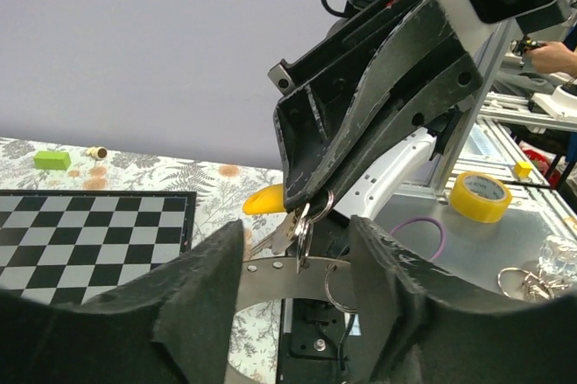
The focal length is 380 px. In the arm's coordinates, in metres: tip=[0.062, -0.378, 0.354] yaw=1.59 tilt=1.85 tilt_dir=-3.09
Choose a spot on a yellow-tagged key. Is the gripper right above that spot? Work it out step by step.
Yellow-tagged key: at (264, 204)
Going straight down, the gripper lands: below the image
Offset right in the image ~ -0.013 m
Offset up in the image ~ 0.031 m
Image right, in the arm's axes = (cos(yaw), sin(yaw)) = (cos(1.59), sin(1.59)) = (-0.019, 1.000)
Image up, in the arm's axes = (-sin(yaw), cos(yaw)) = (-1.000, -0.019)
Move = offset right * image right + offset up * image up = -0.013 * (-0.019, 1.000) + 0.031 * (-1.000, -0.019) = (-0.031, -0.014) m
Goal = tip + move = (0.062, -0.378) + (-0.031, -0.014) = (0.031, -0.392) m
Length of the move = sqrt((-0.031)**2 + (-0.014)**2) = 0.034 m
Lined up (within 0.02 m)? 0.034 >= 0.02, so no
